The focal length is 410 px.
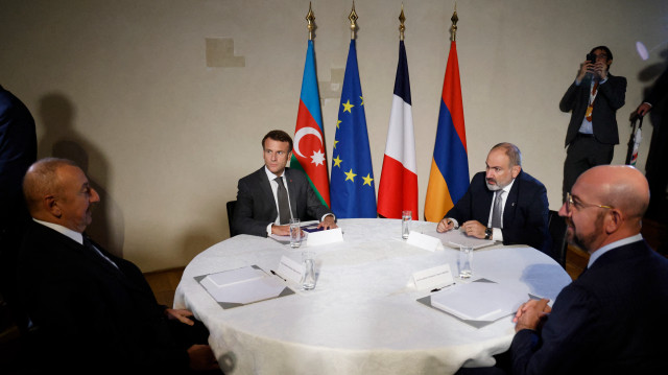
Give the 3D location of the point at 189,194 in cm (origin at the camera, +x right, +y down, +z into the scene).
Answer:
(-135, 7, 384)

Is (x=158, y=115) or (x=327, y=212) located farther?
(x=158, y=115)

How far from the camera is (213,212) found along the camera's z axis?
12.9 feet

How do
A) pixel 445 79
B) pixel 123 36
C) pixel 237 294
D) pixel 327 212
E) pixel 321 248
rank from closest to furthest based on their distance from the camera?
1. pixel 237 294
2. pixel 321 248
3. pixel 327 212
4. pixel 123 36
5. pixel 445 79

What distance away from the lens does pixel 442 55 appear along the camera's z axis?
14.4 ft

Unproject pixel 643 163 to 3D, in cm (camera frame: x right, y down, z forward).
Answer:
(392, -30, 520)

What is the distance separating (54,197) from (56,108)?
2.42 m

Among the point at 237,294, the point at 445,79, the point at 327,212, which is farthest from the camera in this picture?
the point at 445,79

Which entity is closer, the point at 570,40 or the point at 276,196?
the point at 276,196

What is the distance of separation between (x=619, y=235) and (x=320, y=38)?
11.0ft

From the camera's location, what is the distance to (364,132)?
3.97 metres

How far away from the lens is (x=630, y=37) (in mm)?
4859

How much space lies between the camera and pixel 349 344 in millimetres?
1225

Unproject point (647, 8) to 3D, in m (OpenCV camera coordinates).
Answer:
(3.71, -2.11, 4.84)

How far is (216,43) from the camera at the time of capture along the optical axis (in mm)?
3689

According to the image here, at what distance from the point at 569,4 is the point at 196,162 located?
444 cm

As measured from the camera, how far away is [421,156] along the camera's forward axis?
15.0 ft

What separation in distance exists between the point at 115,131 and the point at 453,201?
322cm

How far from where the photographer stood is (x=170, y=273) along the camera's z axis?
12.6ft

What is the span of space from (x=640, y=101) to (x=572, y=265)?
246 cm

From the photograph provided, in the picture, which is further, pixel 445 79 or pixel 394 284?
pixel 445 79

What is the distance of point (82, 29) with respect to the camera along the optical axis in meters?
3.32

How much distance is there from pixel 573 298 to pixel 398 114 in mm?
3033
